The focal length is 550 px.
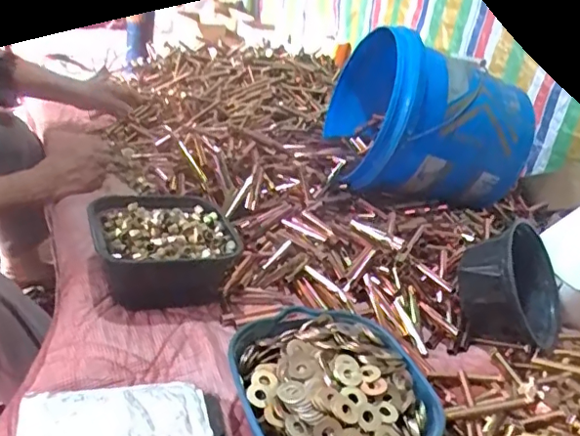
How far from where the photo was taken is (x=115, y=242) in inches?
25.28

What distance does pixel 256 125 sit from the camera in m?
1.068

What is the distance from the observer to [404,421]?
49.7 centimetres

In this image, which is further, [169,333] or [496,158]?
[496,158]

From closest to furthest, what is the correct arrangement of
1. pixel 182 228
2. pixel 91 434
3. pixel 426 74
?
1. pixel 91 434
2. pixel 182 228
3. pixel 426 74

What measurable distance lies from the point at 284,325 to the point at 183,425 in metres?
0.145

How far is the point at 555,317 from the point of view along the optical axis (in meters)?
0.731

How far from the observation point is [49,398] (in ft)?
1.615

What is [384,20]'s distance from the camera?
1.749m

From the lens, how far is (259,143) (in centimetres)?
97.5

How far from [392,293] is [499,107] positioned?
358mm

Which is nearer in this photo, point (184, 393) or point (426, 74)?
point (184, 393)

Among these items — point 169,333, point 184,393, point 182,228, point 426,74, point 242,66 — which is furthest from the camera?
point 242,66

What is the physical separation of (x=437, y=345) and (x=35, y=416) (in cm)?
47.1

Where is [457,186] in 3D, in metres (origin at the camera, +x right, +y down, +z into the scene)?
(0.271, -0.051, 0.887)

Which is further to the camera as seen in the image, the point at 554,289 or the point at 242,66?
the point at 242,66

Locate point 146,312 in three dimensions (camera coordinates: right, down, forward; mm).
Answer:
(-166, 110, 637)

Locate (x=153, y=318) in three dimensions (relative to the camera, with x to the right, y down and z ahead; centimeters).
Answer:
(-15.7, 11.5, 63.0)

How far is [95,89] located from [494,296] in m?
0.956

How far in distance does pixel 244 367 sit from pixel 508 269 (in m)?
0.337

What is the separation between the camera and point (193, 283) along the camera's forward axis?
64.9 cm

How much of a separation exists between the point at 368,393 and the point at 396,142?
0.417 metres

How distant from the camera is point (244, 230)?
2.672 ft
